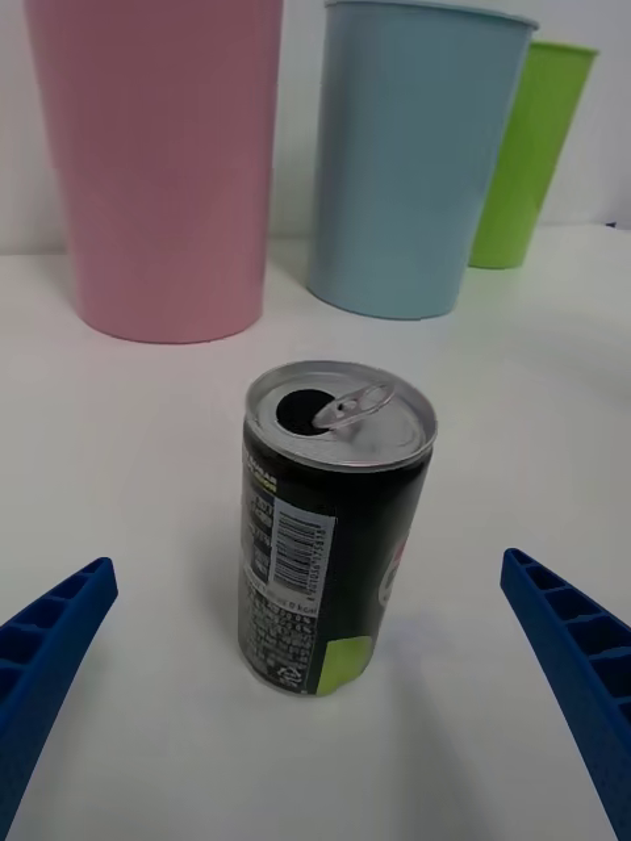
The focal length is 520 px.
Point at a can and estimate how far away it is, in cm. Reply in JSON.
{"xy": [334, 528], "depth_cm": 13.0}
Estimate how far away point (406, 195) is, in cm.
40.9
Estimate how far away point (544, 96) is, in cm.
52.0
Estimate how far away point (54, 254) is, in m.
0.529
